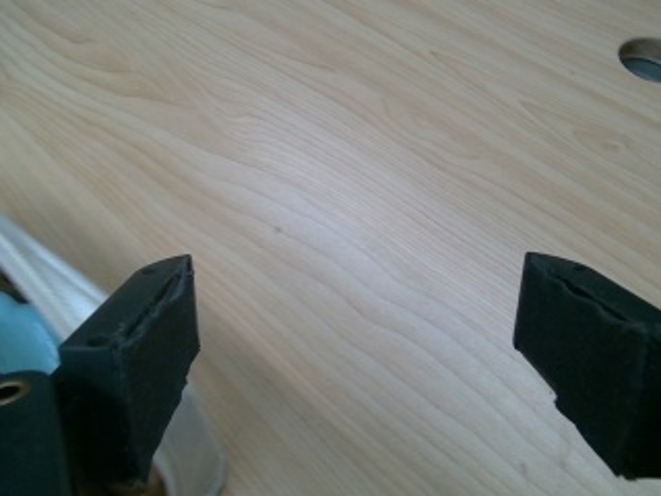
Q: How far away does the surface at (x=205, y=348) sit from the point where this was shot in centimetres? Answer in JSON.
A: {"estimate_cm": 22.1}
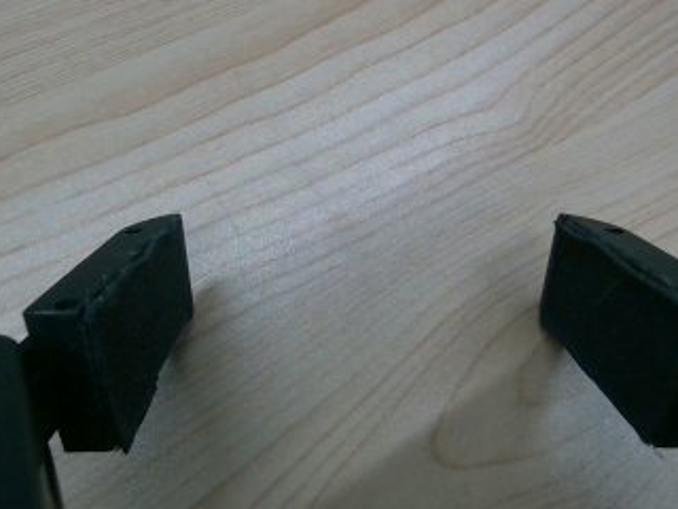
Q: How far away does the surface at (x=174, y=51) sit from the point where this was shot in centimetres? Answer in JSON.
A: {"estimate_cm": 13.3}
